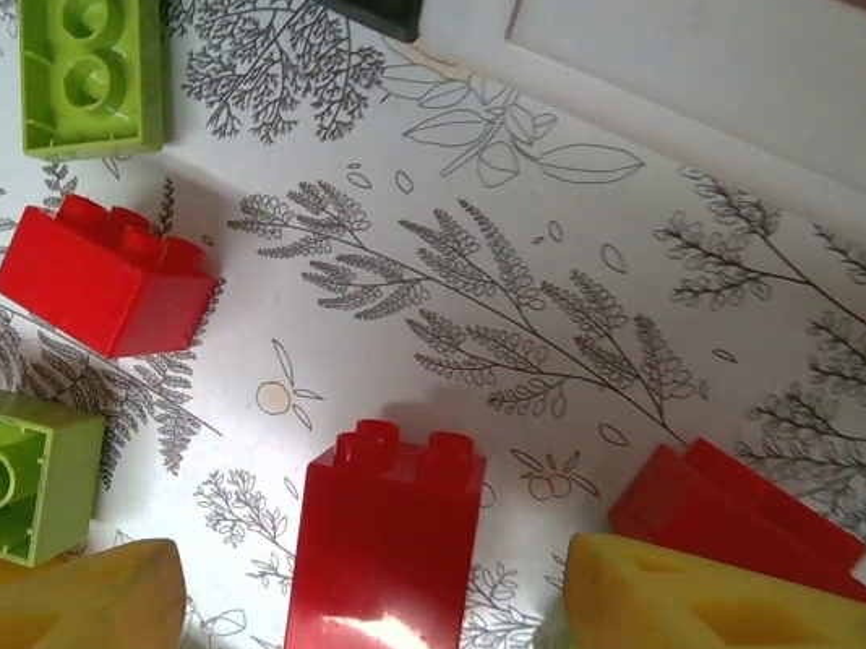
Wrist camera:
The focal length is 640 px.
Q1. If the robot turned its wrist camera as little as possible so that the green brick seen at x=13, y=458 just slipped out of view, would it turn left or right?
A1. right

Q2. After the wrist spins the camera 180 degrees about its viewing axis, where does the green brick seen at x=13, y=458 appear, right or left?
A2. right

